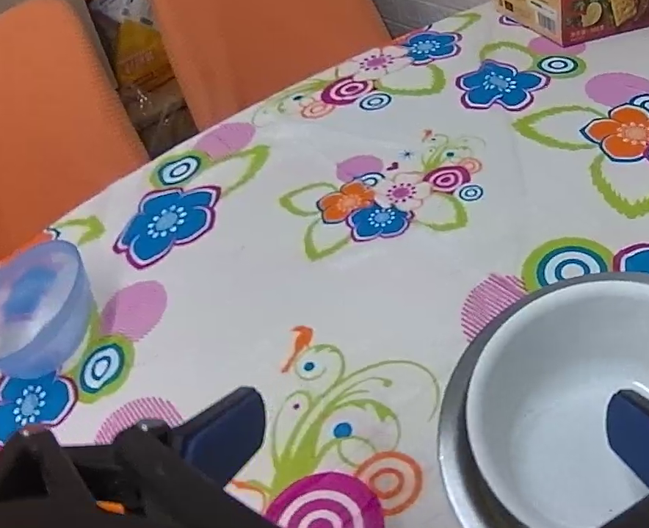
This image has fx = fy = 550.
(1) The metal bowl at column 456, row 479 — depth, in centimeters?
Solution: The range from the camera to the metal bowl at column 456, row 479 is 17.0 cm.
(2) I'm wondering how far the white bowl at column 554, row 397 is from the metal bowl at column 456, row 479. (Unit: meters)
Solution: The 3D distance between the metal bowl at column 456, row 479 and the white bowl at column 554, row 397 comes to 0.066 m.
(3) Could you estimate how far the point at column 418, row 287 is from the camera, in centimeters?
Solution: The camera sees the point at column 418, row 287 at a depth of 29.3 cm.
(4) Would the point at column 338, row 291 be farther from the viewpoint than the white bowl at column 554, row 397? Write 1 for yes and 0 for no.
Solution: 1
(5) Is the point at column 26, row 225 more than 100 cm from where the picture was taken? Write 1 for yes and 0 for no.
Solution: 0
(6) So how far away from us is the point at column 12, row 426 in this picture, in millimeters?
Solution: Measured from the camera, the point at column 12, row 426 is 299 mm away.
